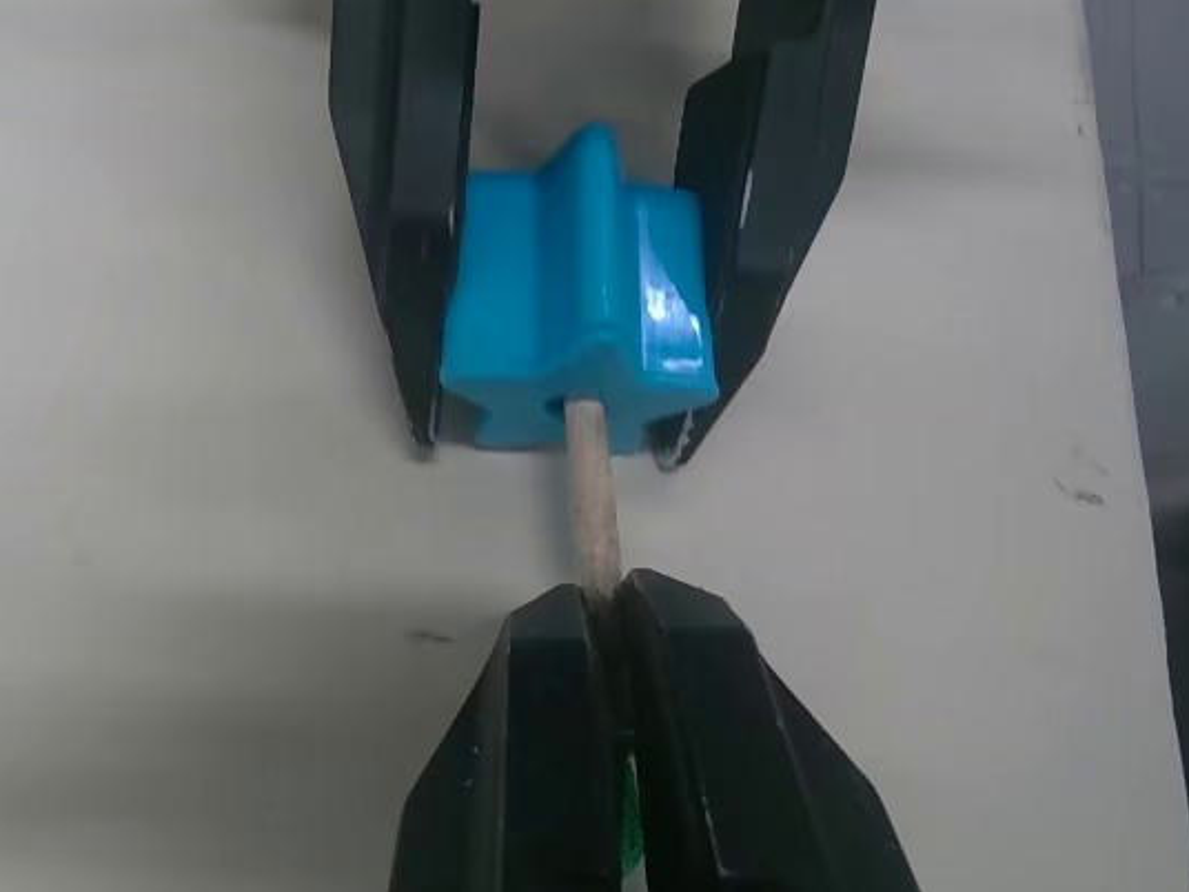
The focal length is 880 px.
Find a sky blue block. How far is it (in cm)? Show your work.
Pixel: (580, 296)
Endpoints: (452, 306), (701, 279)
Apparent size = √((701 - 452)² + (306 - 279)²) = 250 px
Real size ≈ 3.0 cm
Depth = focal length × real size / apparent size = 880 × 3.0 / 250 = 10.6 cm
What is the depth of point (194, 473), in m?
0.121
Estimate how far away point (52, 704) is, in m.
0.111
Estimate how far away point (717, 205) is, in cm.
10.4
